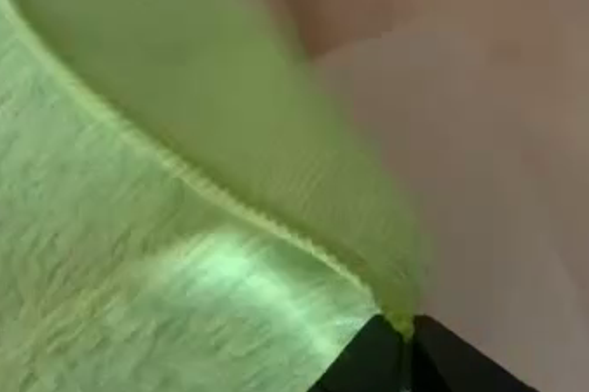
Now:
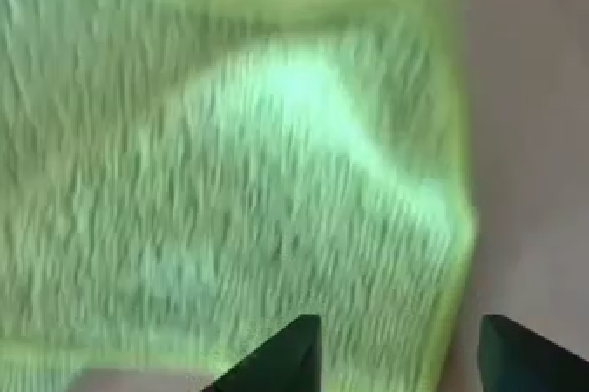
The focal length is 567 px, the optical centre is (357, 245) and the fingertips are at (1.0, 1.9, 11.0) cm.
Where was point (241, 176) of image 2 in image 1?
[212, 356]
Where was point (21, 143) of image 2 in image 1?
out of view
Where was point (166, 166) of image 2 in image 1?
[136, 343]
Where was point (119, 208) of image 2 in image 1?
[83, 390]
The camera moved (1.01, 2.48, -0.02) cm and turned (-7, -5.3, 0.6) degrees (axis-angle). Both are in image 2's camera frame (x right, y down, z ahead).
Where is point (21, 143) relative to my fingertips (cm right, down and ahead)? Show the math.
Same point in image 1: out of view, so can't triangulate
Depth by eye ≈ 15.1 cm
Right of the camera ≈ -9.1 cm
Down from the camera ≈ -2.8 cm
Offset = (right, down, depth) - fingertips = (-9.1, -2.8, 15.1) - (1.0, 1.9, 11.0) = (-10.1, -4.7, 4.1) cm
If I closed now, would that point be between the fingertips? no
